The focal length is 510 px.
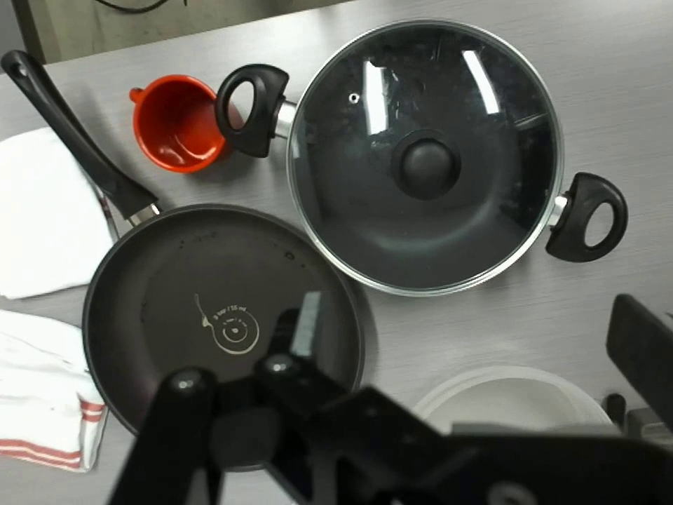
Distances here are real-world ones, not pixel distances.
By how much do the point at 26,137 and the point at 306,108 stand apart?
0.338 m

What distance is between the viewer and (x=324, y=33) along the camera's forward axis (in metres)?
0.544

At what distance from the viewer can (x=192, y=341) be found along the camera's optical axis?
635 millimetres

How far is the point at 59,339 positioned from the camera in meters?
0.643

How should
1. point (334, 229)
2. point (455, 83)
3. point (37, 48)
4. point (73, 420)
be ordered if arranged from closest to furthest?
point (455, 83) < point (334, 229) < point (73, 420) < point (37, 48)

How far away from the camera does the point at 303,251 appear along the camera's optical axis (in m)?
0.579

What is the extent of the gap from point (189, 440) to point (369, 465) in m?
0.032

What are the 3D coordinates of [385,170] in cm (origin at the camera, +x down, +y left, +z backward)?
(-7.1, -4.3, -44.6)

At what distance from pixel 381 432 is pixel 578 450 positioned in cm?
3.6

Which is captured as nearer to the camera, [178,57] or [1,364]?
[178,57]

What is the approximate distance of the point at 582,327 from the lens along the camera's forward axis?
586 mm

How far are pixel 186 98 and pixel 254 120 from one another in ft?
0.433

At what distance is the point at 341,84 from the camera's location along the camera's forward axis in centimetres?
44.4

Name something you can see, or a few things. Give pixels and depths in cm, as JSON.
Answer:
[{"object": "long pan handle", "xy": [68, 129], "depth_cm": 52.0}, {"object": "lidded pot", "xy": [423, 219], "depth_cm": 48.1}, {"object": "black frying pan", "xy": [202, 294], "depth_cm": 61.9}, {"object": "red cup", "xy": [176, 126], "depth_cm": 57.7}]

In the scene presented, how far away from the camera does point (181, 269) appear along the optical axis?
24.20 inches

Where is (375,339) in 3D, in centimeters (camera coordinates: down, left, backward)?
(10.4, -4.7, -61.6)

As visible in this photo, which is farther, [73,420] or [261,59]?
[73,420]

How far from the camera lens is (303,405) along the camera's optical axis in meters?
0.103
